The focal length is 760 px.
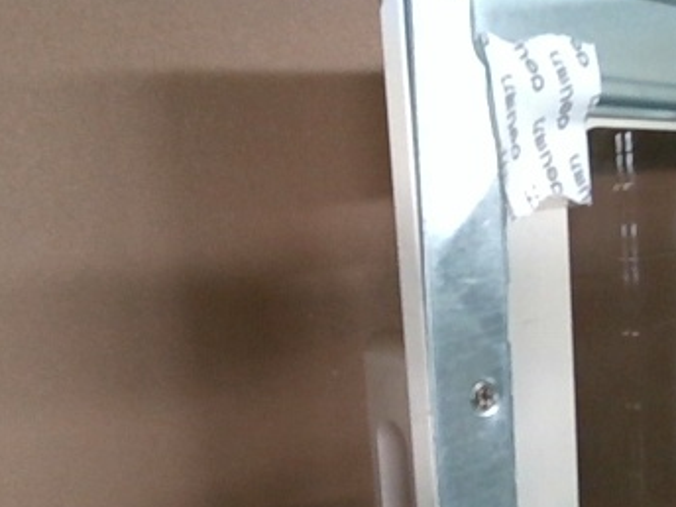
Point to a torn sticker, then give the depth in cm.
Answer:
(539, 118), 13.9 cm

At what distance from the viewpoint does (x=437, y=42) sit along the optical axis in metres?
0.130

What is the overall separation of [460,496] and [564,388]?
0.037m

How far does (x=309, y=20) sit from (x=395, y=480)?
11.7 cm

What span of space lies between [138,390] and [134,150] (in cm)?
5.6

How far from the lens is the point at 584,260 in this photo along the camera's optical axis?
0.755 ft

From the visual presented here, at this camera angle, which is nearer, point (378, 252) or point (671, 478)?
point (378, 252)

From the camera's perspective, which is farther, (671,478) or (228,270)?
(671,478)

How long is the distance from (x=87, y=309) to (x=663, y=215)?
0.580 ft

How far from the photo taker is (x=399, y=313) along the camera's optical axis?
0.210m

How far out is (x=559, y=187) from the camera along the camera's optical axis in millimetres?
140

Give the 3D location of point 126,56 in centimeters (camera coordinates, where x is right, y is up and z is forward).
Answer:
(-4.7, 4.5, 18.7)

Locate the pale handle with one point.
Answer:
(390, 450)

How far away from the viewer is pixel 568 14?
14.7 centimetres

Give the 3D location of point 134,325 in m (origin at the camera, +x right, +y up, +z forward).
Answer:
(-0.047, -0.017, 0.186)

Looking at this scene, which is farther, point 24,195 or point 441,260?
point 24,195

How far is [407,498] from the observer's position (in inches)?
6.35

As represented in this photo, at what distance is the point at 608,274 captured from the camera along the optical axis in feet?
0.767

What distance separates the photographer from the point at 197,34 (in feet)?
0.632
